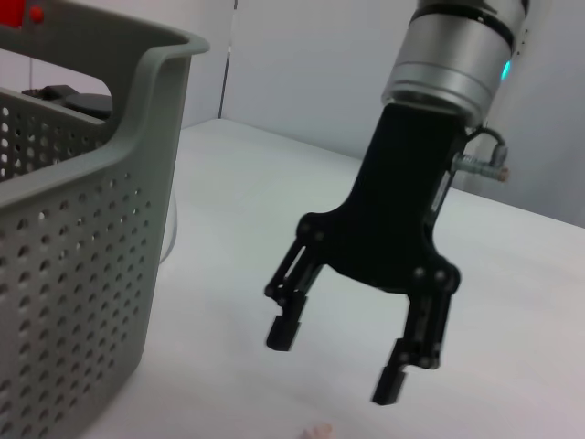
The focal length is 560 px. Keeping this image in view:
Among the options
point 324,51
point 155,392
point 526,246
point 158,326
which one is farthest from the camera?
point 324,51

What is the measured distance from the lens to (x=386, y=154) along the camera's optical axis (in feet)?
0.886

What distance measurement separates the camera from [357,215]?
274 millimetres

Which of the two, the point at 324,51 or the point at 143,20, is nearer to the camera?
the point at 143,20

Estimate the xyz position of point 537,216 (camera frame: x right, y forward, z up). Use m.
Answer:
(0.326, 0.732, 0.009)

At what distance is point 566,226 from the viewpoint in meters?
0.714

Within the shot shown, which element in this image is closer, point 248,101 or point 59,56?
point 59,56

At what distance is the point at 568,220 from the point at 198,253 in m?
0.569

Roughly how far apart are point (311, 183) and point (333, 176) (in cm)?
4.9

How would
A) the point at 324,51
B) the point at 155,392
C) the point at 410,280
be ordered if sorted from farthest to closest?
the point at 324,51 > the point at 155,392 > the point at 410,280

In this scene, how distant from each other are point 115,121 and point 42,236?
5.40 inches

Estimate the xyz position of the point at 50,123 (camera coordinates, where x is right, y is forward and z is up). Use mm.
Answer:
(-138, 331, 59)

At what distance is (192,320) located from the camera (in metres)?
0.383

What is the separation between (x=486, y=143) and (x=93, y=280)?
0.666 meters

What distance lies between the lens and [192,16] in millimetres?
706

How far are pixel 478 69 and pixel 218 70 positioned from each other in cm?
60.5

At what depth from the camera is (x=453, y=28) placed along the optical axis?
0.852ft

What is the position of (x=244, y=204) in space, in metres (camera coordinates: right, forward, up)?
(-0.044, 0.580, 0.020)

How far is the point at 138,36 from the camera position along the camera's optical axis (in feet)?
0.944

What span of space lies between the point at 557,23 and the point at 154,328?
63.6 centimetres

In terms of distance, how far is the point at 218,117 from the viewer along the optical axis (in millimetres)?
861

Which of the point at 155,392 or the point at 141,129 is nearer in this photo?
the point at 141,129

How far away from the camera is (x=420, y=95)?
0.263m
